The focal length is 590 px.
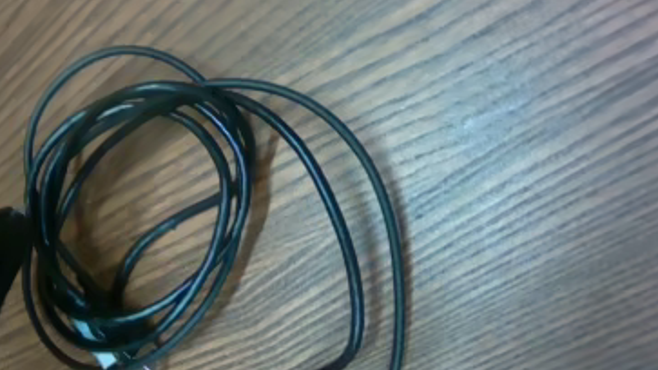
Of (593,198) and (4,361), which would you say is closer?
(593,198)

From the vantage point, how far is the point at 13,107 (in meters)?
0.300

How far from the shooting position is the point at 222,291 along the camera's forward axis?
25.7 cm

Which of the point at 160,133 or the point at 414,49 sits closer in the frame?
the point at 414,49

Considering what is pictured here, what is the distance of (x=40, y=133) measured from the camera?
0.959 feet

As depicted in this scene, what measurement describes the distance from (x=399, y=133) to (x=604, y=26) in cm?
7.9

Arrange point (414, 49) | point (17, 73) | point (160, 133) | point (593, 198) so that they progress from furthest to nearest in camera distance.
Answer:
point (17, 73) > point (160, 133) > point (414, 49) > point (593, 198)

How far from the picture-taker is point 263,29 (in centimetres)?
26.2

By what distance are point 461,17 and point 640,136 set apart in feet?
0.249

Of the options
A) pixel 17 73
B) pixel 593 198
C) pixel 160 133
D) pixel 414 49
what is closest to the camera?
pixel 593 198

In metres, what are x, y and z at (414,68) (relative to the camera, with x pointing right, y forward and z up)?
(0.032, 0.243, 0.046)

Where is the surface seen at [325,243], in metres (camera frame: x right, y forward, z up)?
(-0.002, 0.246, -0.025)

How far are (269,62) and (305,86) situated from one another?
0.068 ft

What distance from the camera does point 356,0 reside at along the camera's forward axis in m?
0.251

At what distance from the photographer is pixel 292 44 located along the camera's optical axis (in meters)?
0.257

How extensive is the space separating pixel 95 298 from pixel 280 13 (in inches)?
6.24

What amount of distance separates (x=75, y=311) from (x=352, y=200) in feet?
0.452

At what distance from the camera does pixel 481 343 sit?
227 mm

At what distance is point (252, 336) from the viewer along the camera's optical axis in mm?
251

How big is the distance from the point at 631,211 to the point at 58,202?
0.240m

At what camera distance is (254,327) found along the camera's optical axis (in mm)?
251

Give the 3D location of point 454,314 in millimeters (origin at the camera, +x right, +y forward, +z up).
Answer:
(46, 230, -49)

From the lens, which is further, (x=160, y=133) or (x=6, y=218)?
(x=160, y=133)
